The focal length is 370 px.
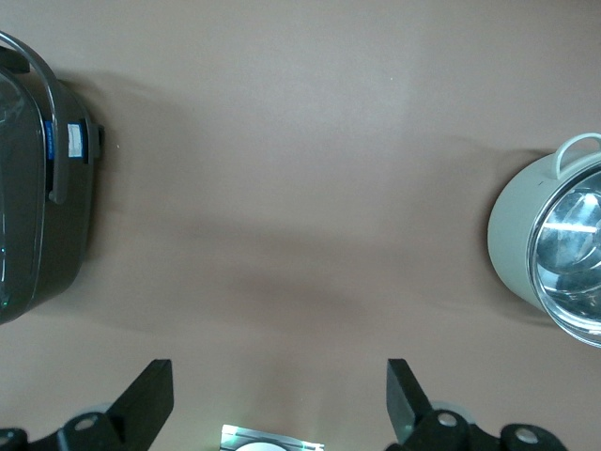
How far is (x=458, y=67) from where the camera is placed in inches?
21.24

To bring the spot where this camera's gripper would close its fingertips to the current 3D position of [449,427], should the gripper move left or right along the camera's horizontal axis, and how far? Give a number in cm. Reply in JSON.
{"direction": "right", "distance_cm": 5.1}

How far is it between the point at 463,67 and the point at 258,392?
641mm

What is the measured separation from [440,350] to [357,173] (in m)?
0.344

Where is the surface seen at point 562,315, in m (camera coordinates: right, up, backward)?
(0.346, -0.114, -0.481)

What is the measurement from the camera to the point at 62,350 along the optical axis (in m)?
0.661

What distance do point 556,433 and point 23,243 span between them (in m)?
0.906

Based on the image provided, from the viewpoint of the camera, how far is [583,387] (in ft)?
2.100

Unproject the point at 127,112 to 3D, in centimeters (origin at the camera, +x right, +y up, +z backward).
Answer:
(-27.7, 18.5, -56.9)

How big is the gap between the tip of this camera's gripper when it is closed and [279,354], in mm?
509

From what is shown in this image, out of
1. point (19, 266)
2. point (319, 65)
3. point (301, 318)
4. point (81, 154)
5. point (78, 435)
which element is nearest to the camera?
point (78, 435)

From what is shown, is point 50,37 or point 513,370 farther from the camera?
point 513,370

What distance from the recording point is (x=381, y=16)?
52.9 cm

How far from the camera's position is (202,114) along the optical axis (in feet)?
1.857

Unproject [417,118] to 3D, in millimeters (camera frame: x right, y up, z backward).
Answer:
(175, 170, -557)

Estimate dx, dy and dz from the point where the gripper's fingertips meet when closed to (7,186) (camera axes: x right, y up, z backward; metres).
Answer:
(-0.332, 0.112, -0.252)

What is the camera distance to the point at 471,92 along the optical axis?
1.791ft

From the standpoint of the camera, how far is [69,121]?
47.2cm

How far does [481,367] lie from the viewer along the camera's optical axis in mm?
638

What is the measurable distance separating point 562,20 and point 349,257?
46.5 cm

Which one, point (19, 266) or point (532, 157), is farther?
point (532, 157)

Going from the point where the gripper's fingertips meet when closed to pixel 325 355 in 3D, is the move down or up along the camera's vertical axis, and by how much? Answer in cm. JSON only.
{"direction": "down", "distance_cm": 16.1}

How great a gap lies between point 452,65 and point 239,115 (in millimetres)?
329

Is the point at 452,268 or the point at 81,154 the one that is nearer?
the point at 81,154

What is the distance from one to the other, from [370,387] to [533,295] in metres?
0.321

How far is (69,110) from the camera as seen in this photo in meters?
0.476

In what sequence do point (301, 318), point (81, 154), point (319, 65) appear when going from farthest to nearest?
point (301, 318) > point (319, 65) > point (81, 154)
